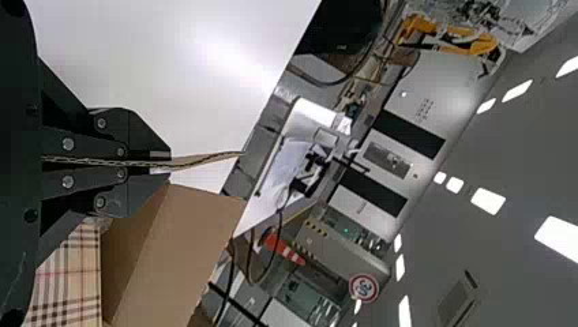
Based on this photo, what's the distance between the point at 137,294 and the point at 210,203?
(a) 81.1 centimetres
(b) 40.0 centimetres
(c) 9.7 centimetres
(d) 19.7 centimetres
(c)
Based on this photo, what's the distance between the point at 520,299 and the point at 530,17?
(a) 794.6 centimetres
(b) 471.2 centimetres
(b)
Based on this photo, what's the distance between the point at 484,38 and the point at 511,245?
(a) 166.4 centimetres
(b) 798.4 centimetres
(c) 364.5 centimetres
(c)
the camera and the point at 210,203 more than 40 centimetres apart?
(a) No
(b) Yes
(a)
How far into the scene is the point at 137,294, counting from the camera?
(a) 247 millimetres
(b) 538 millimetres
(a)
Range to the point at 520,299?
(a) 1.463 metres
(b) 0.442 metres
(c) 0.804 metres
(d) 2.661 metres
(d)
